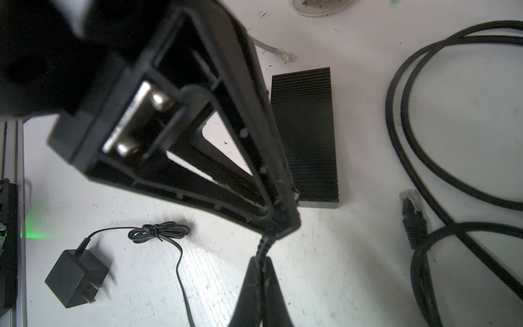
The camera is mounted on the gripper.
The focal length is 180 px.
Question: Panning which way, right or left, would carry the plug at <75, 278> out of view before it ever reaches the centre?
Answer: right

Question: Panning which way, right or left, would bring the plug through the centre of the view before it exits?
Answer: left

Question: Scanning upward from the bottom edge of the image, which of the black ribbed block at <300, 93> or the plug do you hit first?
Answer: the plug

